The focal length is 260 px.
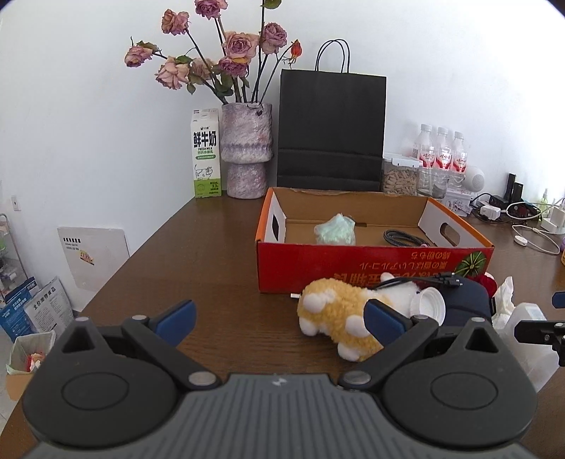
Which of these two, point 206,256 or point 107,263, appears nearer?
point 206,256

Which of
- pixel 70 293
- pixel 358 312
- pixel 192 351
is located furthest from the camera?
pixel 70 293

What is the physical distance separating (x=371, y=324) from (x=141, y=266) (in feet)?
1.189

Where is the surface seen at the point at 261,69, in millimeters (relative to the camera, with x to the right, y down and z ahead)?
(-42, -373, 504)

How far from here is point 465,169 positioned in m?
0.654

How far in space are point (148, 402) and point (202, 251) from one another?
382mm

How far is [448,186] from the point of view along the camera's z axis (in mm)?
654

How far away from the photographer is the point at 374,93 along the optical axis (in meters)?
0.526

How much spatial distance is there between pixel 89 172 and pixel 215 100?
21.81 inches

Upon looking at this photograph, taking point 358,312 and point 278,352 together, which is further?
point 278,352

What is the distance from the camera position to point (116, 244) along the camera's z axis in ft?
2.921

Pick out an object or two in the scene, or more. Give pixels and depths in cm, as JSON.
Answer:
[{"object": "red box", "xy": [371, 261], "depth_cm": 29.2}, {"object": "yellow plush toy", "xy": [339, 314], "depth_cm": 22.3}, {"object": "brown table", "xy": [198, 282], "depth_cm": 33.9}]

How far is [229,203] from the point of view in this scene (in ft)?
2.078

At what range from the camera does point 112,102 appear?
2.186 feet

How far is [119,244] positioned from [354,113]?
92.2 centimetres

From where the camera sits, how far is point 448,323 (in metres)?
0.209

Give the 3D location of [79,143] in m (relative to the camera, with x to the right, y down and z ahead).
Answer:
(-0.747, -0.347, 0.725)

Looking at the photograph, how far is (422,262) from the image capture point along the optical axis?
29.2cm
